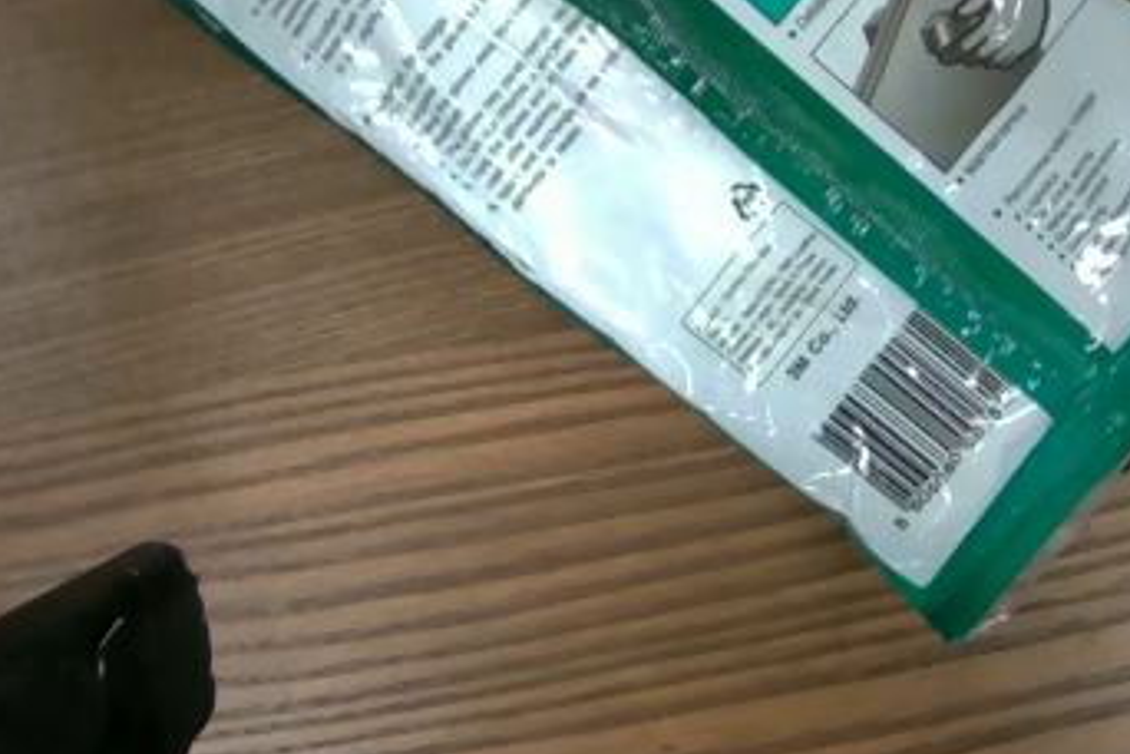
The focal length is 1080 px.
To bring the barcode located at [923, 405] to the horizontal middle of the image, push it to the left.
For horizontal centring in the image, the package located at [821, 133] has to move to the left.
The package located at [821, 133] is the target; the vertical direction the barcode located at [923, 405] needs to travel in the image is up.
